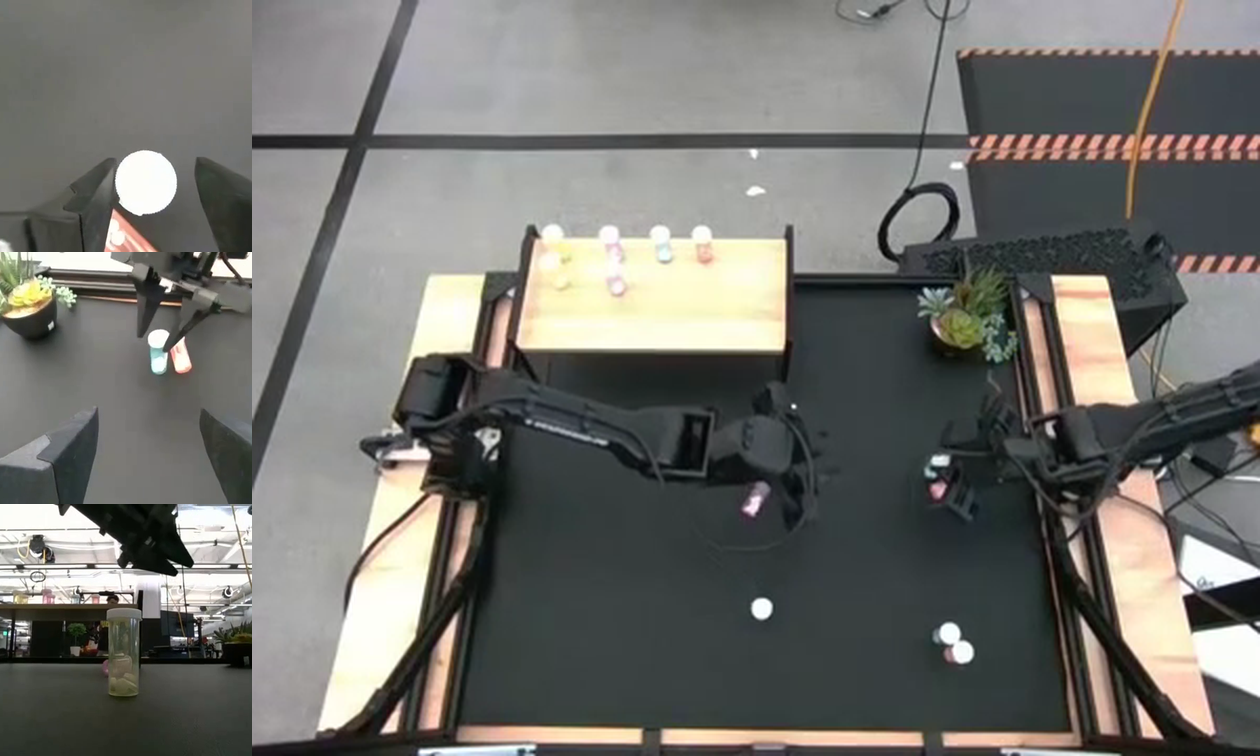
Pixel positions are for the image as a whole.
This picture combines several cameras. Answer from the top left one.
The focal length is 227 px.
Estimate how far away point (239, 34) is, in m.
0.193
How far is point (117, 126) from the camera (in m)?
0.168
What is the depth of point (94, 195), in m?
0.067
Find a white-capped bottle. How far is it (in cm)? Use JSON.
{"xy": [145, 181], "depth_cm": 9.6}
